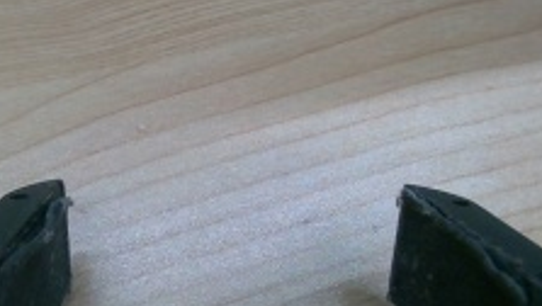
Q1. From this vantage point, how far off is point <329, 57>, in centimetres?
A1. 15.0 cm.

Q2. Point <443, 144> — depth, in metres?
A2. 0.139 m.

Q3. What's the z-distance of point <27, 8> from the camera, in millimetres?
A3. 141 mm.

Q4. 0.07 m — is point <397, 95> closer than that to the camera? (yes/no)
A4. No.

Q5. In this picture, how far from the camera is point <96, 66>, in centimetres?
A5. 13.3 cm.

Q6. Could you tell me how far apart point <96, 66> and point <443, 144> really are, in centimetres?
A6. 9.0 cm.

